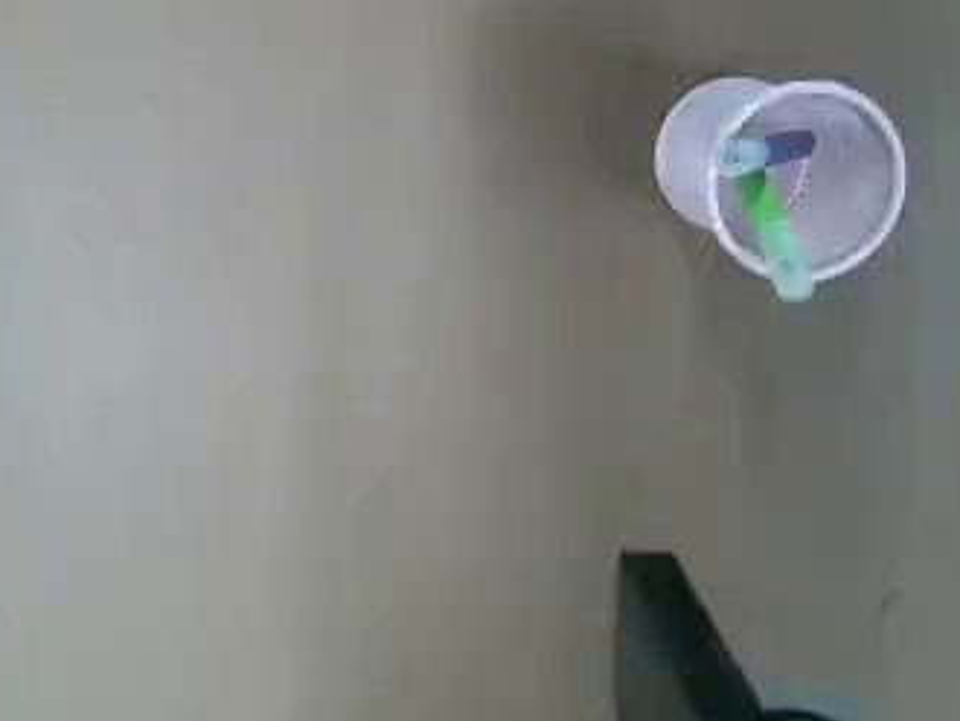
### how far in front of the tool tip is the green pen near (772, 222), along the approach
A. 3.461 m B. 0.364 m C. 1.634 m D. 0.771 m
B

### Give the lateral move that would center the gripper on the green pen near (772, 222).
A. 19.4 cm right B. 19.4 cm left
A

